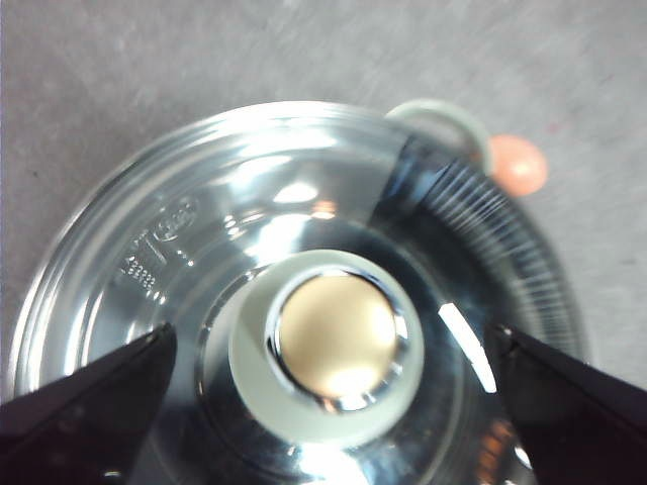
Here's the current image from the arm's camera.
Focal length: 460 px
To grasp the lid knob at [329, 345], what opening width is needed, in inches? Measured across, the lid knob at [329, 345] comes to 1.5 in.
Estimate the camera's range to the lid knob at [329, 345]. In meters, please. The camera sees the lid knob at [329, 345] at a depth of 0.145 m.
